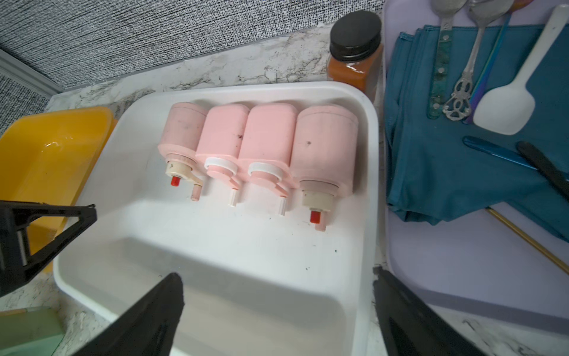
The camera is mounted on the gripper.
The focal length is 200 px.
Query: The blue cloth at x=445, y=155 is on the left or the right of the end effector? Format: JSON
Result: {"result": "right"}
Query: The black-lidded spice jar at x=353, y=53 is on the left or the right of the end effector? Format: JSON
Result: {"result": "right"}
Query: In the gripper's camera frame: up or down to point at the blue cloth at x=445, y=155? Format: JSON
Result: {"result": "up"}
